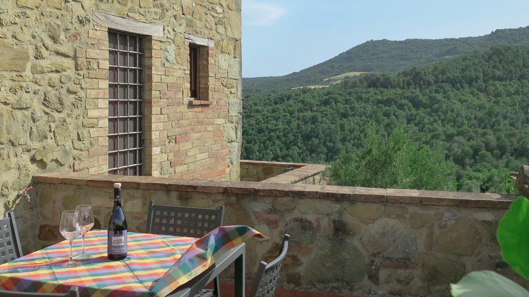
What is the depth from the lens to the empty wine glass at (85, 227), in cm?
282.4
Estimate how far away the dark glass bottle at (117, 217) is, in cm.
271.5
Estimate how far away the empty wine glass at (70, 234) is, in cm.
275.0
